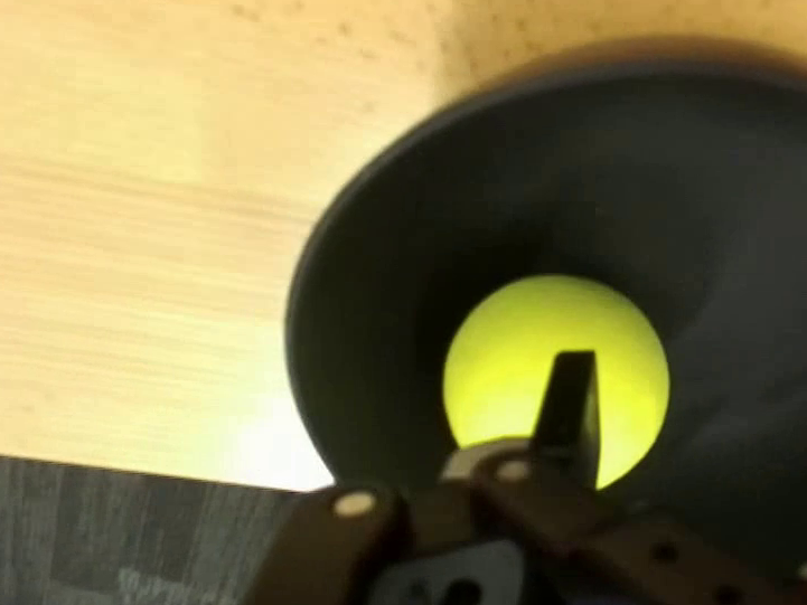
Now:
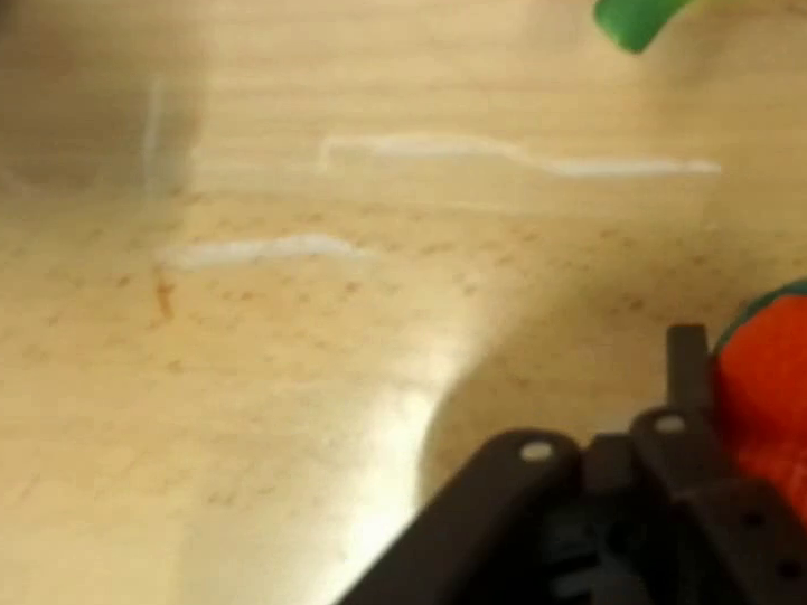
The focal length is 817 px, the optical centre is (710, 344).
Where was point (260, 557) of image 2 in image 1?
[285, 93]
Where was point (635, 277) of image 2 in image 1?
out of view
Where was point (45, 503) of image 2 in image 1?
out of view
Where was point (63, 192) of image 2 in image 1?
out of view
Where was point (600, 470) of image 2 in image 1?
on the gripper
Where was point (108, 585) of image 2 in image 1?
[128, 109]
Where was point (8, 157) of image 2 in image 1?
out of view
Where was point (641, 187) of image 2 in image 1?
out of view
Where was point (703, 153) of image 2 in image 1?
out of view
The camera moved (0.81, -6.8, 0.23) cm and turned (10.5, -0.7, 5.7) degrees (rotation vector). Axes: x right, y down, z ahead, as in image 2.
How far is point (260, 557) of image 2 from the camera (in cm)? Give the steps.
In image 1: (285, 93)
Lens distortion: small
Corrected for the turn = (285, 93) rotated by (-10.5, 0.7, -5.7) degrees = (297, 291)
Shift in y = 291 − 557 = -266 px
Pixels from centre = 291 − 344 = -53 px
Depth = (focal length × move down − pixels from centre × move ahead) ÷ shift = (817 × (-6.8) − (-53) × 0.23) ÷ (-266) = (-5555.6 − (-12.19)) ÷ (-266) = -5543.41 ÷ (-266) = 20.8 cm
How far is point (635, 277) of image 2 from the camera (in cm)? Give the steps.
In image 1: out of view, so can't triangulate
Estimated depth ≈ 17.6 cm
